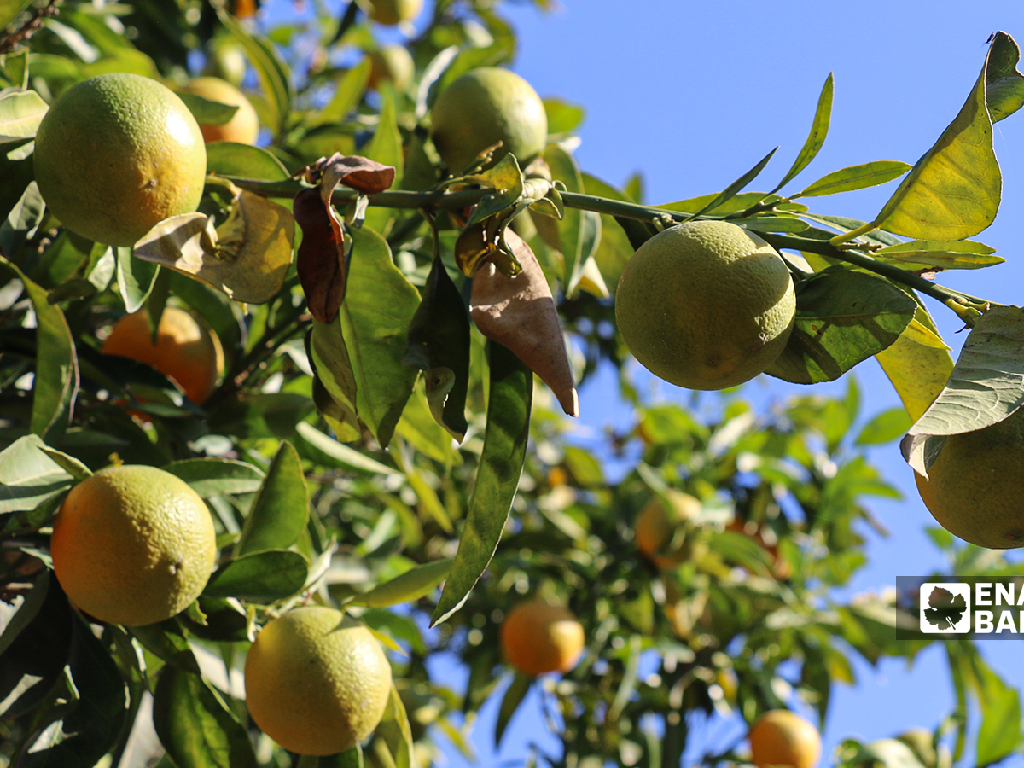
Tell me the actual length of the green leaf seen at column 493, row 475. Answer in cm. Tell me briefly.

Roughly 10.8 centimeters at its longest.

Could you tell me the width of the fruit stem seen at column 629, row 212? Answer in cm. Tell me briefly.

Somewhere near 0.7 centimeters.

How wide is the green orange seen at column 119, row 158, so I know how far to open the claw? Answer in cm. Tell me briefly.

Close to 6.9 centimeters.

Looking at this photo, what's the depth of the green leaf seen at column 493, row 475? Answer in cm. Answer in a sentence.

It's roughly 53.3 centimeters from the lens.

